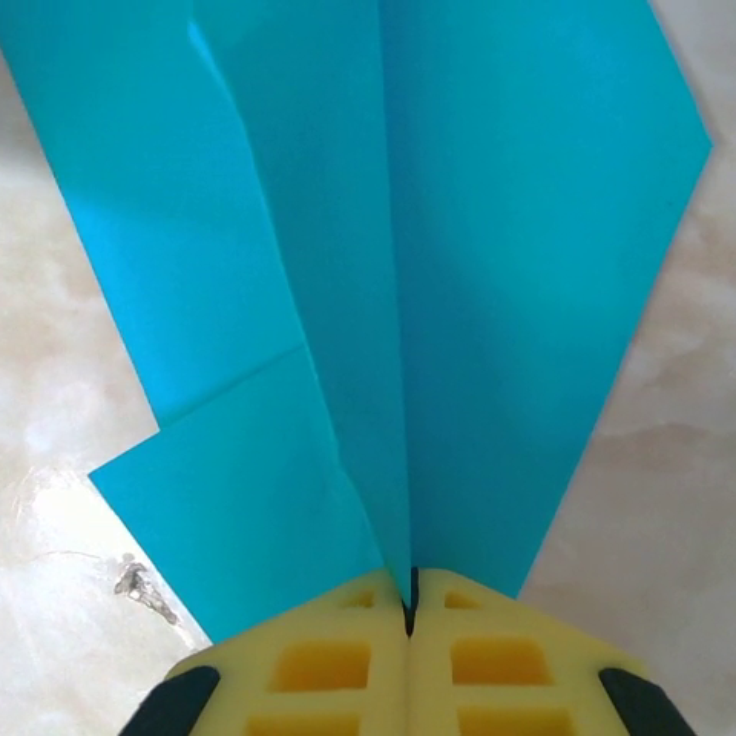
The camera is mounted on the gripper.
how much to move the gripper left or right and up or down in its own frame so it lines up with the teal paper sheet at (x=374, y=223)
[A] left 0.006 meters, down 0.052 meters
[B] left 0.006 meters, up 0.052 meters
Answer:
B
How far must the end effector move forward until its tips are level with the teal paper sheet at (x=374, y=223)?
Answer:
0.029 meters.
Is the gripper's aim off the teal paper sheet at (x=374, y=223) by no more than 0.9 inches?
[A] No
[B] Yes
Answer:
A
